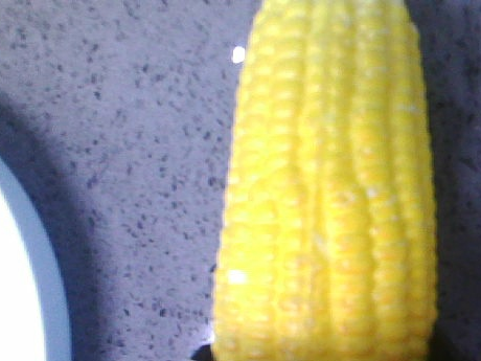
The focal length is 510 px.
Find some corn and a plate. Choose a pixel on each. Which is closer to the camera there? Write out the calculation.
Corn: pixel (324, 281), depth ≈ 8.9 cm
Plate: pixel (27, 329), depth ≈ 16.3 cm
Compare the depths: 8.9 < 16.3
Answer: corn
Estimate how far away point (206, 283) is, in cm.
15.5
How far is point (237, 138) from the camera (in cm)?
10.5
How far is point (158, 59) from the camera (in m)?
0.16
